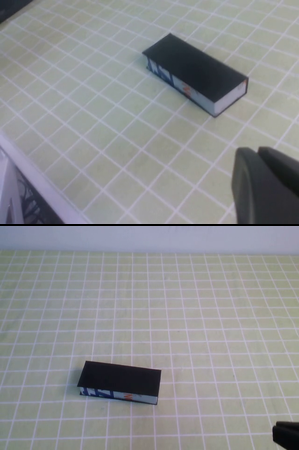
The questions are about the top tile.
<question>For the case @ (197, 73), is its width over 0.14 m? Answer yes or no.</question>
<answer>no</answer>
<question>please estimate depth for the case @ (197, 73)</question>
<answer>~0.438 m</answer>
